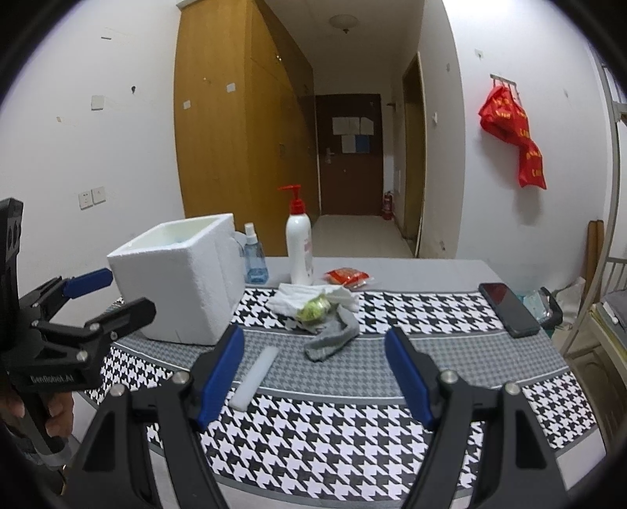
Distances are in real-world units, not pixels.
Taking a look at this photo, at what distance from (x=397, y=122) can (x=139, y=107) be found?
117.61 inches

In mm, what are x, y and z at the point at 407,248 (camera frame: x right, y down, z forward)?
(1041, -197, 2542)

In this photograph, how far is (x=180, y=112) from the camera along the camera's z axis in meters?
1.23

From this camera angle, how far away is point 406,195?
2.61 metres

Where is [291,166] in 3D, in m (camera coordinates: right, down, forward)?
(-0.228, -0.999, 2.251)

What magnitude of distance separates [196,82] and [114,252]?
5.124 ft

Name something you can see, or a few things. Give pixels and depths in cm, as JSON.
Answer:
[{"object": "red snack packet", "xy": [347, 276], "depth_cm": 45.7}, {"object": "folded white towel", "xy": [302, 298], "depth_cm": 36.1}]

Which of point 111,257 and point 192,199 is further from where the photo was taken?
point 192,199

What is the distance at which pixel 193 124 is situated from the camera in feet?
4.15

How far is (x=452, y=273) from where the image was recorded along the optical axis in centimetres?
48.6

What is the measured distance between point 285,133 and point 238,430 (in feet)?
7.45

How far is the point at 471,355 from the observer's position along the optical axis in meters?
0.27

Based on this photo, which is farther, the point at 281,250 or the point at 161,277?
the point at 281,250

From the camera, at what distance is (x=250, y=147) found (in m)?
1.34

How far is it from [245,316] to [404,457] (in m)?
0.33

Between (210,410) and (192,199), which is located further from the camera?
(192,199)

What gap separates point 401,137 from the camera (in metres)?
2.57

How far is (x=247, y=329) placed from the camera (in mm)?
368
